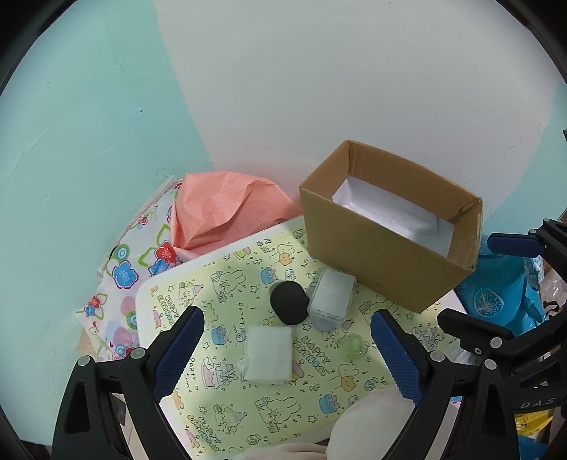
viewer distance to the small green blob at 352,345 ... 28 cm
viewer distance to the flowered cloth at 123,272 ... 40 cm
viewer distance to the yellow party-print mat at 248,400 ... 25 cm
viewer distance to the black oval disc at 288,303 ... 30 cm
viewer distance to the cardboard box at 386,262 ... 25 cm
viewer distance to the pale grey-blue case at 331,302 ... 29 cm
